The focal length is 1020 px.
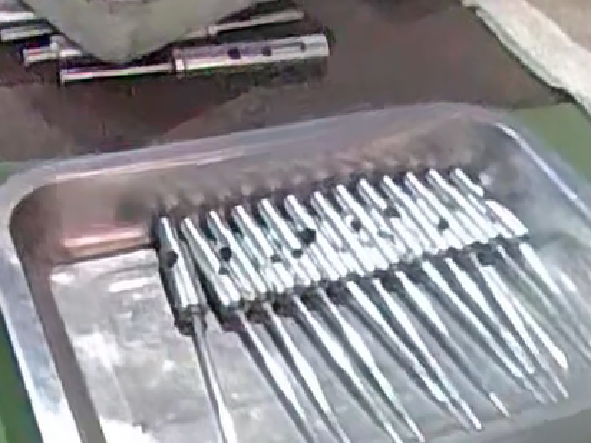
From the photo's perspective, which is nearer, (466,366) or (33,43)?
(466,366)

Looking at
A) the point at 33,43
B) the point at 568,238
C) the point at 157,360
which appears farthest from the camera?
the point at 33,43

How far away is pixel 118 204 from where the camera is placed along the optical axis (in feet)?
1.46

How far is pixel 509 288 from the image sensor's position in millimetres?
453

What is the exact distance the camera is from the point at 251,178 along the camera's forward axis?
0.47 metres

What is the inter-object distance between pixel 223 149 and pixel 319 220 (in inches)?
2.07

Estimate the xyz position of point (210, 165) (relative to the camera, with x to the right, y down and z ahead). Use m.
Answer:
(-0.038, -0.025, 0.452)

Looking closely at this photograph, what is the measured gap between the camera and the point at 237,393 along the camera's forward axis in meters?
0.39

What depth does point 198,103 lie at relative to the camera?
536 mm

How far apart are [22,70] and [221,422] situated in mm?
238

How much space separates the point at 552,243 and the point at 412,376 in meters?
0.11

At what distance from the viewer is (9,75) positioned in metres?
0.52

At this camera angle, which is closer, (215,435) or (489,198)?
(215,435)

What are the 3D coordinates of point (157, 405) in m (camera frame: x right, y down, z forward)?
(-0.052, 0.069, 0.377)

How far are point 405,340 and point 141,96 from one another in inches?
7.75

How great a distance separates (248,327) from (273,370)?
0.02 meters

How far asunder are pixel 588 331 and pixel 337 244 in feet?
0.36

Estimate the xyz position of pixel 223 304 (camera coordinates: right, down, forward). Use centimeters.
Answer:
(-3.0, 3.4, 41.3)

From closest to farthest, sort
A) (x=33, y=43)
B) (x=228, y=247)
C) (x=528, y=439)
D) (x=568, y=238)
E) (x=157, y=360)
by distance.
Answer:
(x=528, y=439), (x=157, y=360), (x=228, y=247), (x=568, y=238), (x=33, y=43)

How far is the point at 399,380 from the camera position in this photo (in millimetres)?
405

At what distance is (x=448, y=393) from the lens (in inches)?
16.02

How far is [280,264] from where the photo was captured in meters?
0.43

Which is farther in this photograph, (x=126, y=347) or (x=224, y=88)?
(x=224, y=88)
